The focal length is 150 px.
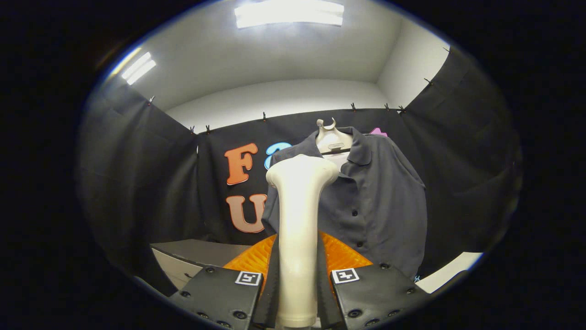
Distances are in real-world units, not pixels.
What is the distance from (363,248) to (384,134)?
41.87 inches

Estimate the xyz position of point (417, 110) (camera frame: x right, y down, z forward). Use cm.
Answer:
(107.8, -61.7, 90.7)

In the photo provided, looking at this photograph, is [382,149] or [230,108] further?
[230,108]

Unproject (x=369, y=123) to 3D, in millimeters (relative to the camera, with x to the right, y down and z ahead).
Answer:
(592, -439, 1073)

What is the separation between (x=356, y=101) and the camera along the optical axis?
1747 mm

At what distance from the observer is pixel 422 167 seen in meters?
0.901

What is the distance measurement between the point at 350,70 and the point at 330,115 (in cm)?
147.4

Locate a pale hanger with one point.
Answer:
(333,139)

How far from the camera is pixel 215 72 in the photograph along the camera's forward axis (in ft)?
4.806

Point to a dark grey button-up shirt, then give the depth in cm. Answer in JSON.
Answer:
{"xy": [375, 202], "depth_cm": 33.9}

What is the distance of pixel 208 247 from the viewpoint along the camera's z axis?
49.8 cm

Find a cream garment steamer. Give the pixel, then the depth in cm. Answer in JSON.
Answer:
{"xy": [299, 220], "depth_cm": 12.1}

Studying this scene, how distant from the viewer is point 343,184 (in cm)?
36.4

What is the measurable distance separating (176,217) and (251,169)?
695mm

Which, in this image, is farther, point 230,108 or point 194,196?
point 230,108

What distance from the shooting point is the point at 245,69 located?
1568 millimetres

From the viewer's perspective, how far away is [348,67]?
64.52 inches

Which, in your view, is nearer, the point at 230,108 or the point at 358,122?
the point at 358,122

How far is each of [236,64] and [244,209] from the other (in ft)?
6.856

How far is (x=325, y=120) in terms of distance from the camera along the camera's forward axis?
1.120 meters
